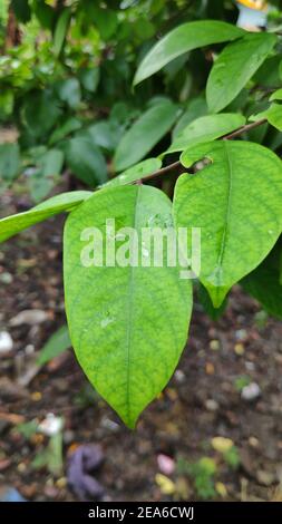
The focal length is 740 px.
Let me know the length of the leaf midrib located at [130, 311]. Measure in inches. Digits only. 3.5
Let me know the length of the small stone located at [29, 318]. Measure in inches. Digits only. 2.0
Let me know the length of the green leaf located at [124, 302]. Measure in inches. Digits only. 3.5
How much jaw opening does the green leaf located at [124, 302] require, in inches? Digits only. 1.9
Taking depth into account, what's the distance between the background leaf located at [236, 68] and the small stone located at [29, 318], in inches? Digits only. 25.4
